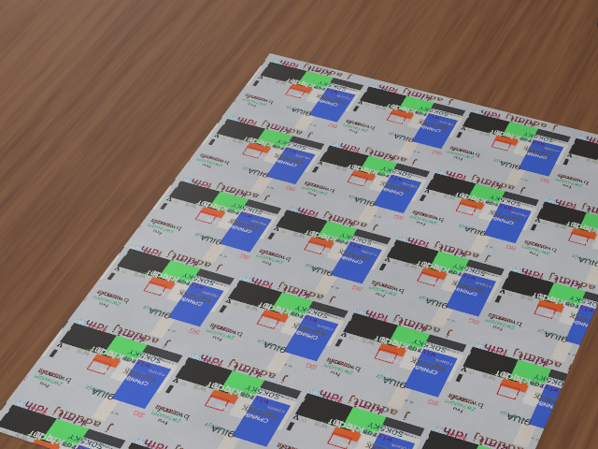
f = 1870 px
depth diff the spot at column 416, row 14 - the spot at column 362, row 358: 210 mm
depth diff the spot at column 380, row 38 - the spot at column 502, row 430: 223 mm
depth diff the spot at column 220, row 95 - the spot at column 549, row 338: 136 mm
the spot at column 412, row 154 z distance from camera: 914 mm
